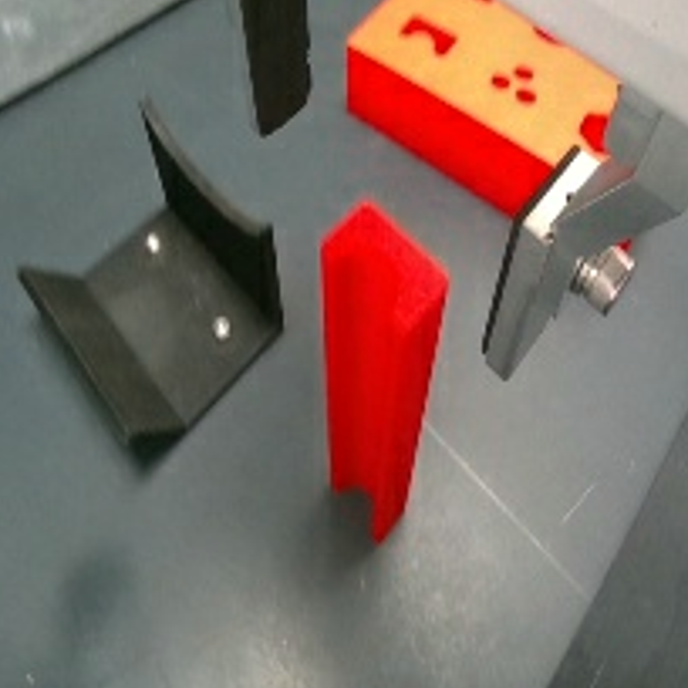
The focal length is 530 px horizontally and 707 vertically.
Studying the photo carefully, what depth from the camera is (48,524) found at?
0.290 m

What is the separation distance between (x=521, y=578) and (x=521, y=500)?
32mm

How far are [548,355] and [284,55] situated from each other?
0.256 metres

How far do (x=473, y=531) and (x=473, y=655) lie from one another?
0.047 m

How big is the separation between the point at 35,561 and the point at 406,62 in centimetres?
33.3

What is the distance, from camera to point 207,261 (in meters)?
0.357

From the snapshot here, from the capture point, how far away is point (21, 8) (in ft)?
1.416

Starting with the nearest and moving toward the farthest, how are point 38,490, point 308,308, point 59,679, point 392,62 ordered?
point 59,679 < point 38,490 < point 308,308 < point 392,62

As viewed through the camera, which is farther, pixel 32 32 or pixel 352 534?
pixel 32 32

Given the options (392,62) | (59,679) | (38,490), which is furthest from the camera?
(392,62)

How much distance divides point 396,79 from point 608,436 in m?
0.234

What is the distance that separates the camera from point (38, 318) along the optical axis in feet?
1.139

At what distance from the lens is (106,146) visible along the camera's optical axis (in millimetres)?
416

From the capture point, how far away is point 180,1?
1.644 feet

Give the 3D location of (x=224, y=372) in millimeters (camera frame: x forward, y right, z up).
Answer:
(322, -72, -13)

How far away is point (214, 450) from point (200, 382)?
0.032 meters

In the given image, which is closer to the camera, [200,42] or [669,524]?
[669,524]

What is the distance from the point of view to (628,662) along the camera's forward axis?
23.2 centimetres

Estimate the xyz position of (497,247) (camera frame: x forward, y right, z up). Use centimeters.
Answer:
(37.0, 10.9, 5.2)

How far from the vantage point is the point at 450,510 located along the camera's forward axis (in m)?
0.292

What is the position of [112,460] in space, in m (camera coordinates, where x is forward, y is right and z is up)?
(0.306, -0.132, -0.050)

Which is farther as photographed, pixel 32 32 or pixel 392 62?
pixel 32 32

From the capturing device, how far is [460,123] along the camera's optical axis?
14.38 inches
